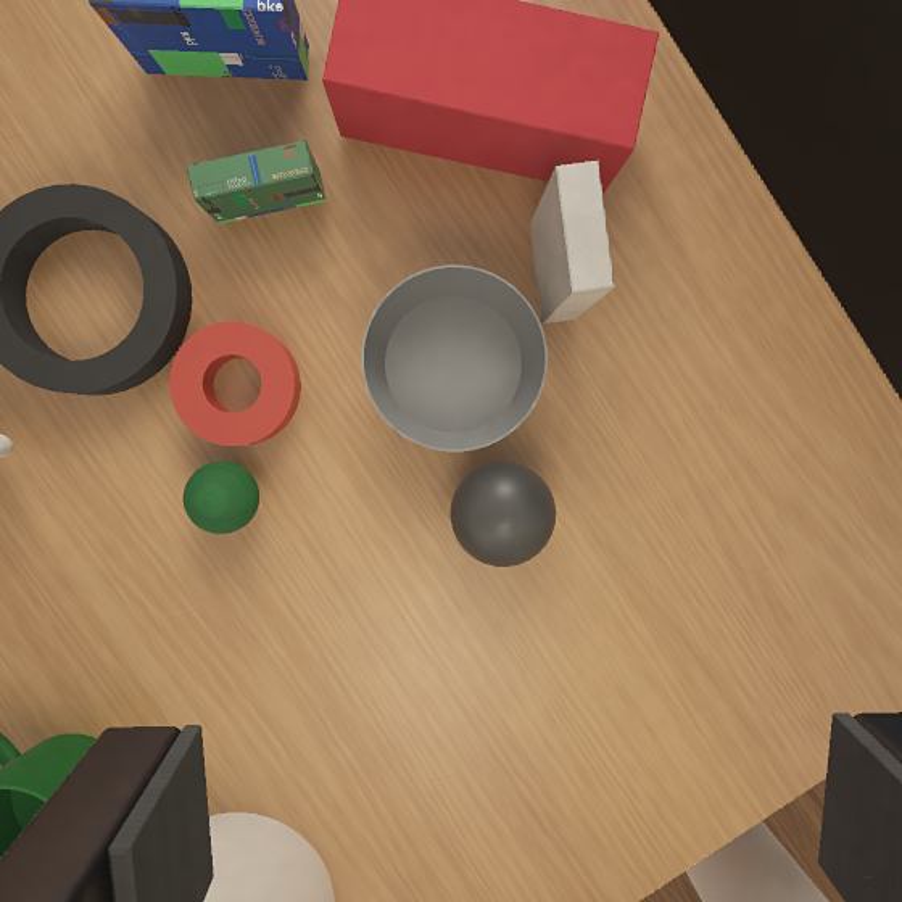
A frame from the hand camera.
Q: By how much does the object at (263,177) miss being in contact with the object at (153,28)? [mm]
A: 50
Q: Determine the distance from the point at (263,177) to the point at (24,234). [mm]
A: 135
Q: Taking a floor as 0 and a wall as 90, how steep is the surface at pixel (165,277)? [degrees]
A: 0
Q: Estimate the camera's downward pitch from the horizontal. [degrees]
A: 88
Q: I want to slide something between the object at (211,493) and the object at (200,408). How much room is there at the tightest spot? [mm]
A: 8
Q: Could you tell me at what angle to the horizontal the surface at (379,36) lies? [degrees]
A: 0
